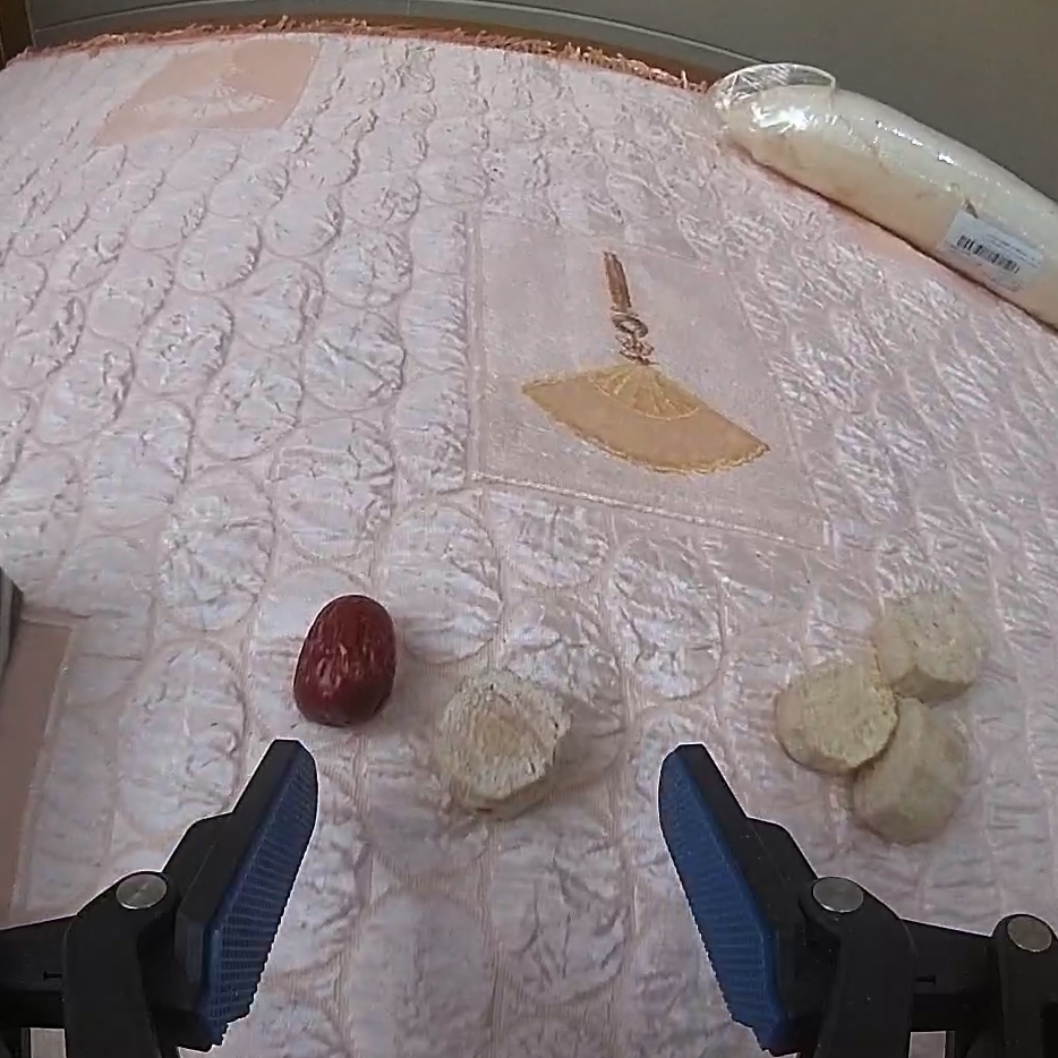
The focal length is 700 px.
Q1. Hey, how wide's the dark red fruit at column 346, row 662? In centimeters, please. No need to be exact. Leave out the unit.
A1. 2

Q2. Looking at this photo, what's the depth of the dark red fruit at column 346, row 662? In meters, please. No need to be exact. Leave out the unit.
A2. 0.13

